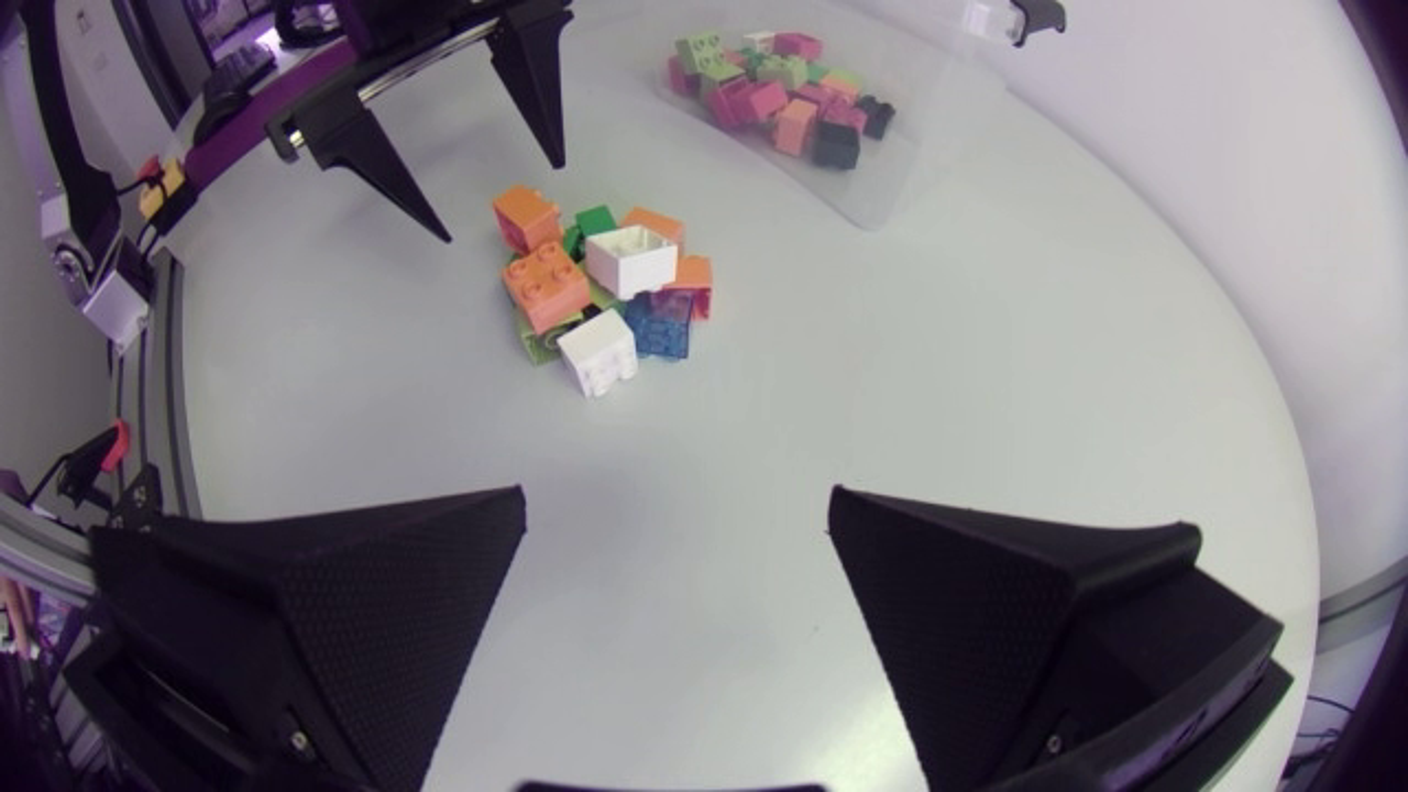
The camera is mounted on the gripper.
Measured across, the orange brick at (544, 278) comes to 1.3 in.
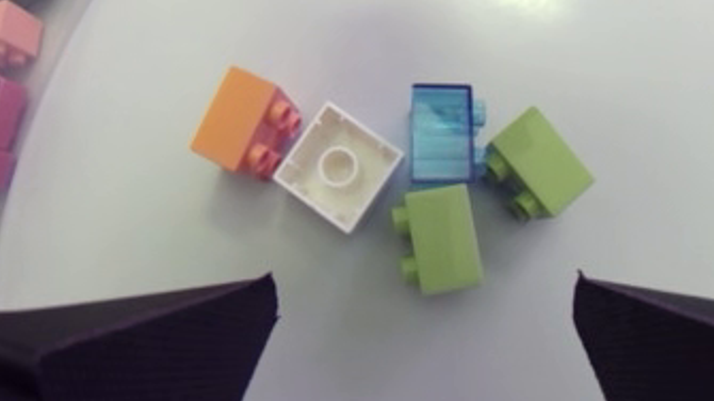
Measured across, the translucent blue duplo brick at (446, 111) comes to 0.8 in.
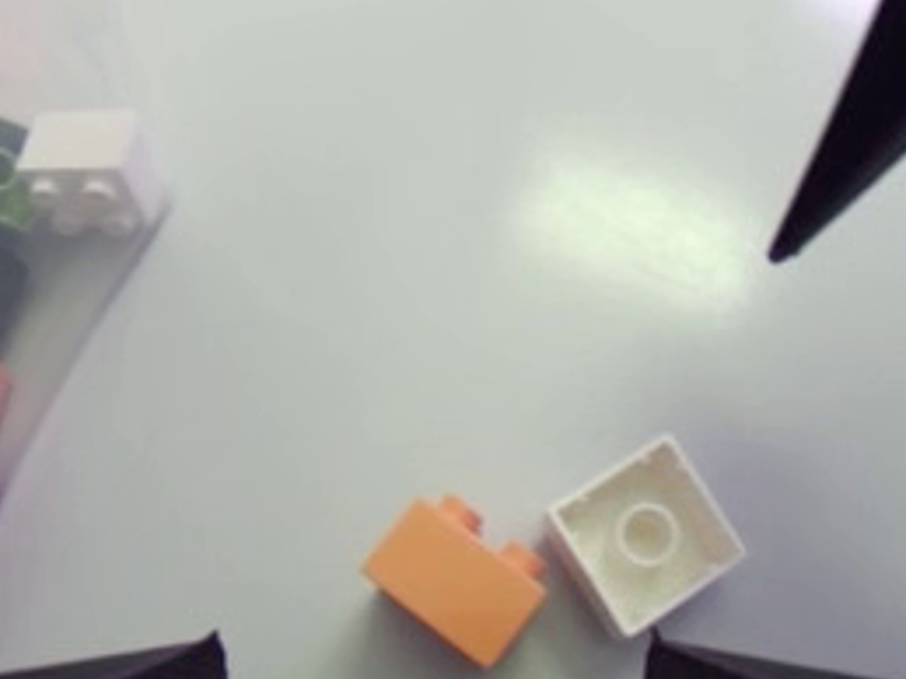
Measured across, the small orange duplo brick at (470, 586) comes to 0.7 in.
